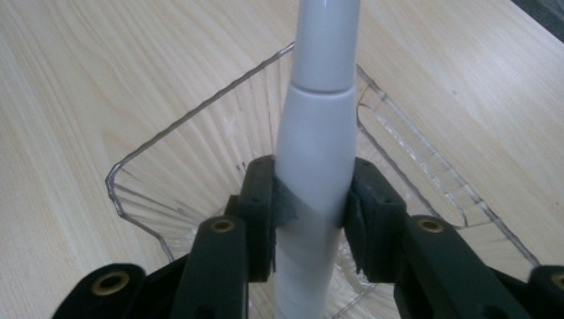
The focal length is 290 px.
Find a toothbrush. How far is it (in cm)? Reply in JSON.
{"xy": [314, 164], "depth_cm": 8.2}
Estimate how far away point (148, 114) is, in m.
0.219
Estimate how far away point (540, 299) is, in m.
0.055
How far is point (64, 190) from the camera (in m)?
0.200
